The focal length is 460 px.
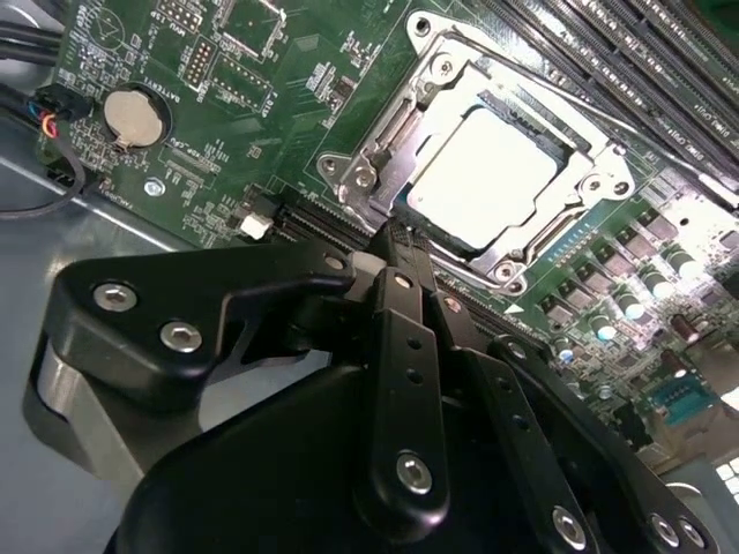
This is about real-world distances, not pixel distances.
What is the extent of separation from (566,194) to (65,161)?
0.187 m

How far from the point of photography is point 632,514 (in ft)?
0.259

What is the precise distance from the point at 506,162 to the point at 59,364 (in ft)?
0.460

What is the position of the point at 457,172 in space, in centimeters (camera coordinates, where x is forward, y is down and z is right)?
(16.1, -3.6, 3.2)

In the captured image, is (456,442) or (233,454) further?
(456,442)

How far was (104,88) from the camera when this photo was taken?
158 millimetres

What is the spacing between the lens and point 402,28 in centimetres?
14.4

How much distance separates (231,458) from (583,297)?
170 mm

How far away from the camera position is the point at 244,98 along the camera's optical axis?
15.8cm

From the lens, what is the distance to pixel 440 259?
18.7cm

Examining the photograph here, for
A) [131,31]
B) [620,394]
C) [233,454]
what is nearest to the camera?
[233,454]

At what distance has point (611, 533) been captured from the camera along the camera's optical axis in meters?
0.081

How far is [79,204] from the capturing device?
174 mm

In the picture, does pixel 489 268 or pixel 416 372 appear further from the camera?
pixel 489 268

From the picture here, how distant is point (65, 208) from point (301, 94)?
0.098 meters

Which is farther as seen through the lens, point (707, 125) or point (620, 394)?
point (620, 394)

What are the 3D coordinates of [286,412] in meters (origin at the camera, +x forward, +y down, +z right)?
(0.071, 0.021, -0.013)

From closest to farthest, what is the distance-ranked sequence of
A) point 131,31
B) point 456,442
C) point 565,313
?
point 456,442, point 131,31, point 565,313

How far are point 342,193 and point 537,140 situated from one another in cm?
7.1

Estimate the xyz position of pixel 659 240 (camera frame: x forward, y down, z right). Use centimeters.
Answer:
(18.0, -1.4, 11.6)

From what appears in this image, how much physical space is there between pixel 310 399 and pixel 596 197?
0.140m

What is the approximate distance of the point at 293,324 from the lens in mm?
106

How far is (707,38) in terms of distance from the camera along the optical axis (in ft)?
0.457
